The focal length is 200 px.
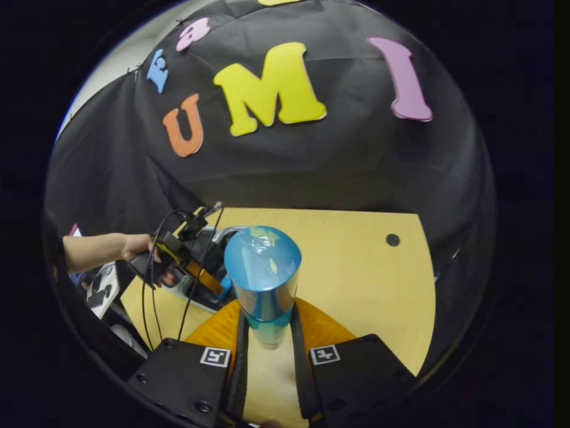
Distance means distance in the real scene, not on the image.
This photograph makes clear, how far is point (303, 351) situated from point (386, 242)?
1.894ft

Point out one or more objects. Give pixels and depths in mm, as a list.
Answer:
- blue bottle (264, 276): 70 mm
- table (364, 279): 467 mm
- suitcase (212, 297): 463 mm

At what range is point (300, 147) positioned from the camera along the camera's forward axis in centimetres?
63.7

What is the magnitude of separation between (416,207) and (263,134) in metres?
0.641

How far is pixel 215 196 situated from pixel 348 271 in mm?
703

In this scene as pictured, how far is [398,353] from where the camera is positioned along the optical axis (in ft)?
0.857

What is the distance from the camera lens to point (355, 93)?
0.463 metres

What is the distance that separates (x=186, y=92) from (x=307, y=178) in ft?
2.108

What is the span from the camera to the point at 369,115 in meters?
0.494

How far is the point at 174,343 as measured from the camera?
2.41 inches

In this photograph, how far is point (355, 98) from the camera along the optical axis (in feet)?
1.557

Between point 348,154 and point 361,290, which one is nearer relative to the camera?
point 361,290

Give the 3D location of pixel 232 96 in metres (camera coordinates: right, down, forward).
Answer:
(-0.172, -0.491, 0.572)

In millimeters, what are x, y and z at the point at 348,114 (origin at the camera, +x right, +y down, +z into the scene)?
(204, -355, 517)

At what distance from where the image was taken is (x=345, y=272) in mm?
504

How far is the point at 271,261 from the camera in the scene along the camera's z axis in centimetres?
7.4

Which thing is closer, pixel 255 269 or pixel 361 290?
pixel 255 269

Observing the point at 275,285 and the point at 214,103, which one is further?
the point at 214,103
